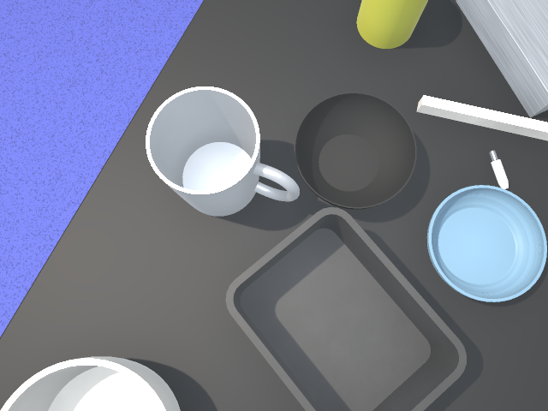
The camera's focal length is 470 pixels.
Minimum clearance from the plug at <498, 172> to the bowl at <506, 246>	19 millimetres
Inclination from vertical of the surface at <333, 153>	90 degrees
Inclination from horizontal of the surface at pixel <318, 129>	50 degrees
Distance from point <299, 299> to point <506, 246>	204 millimetres
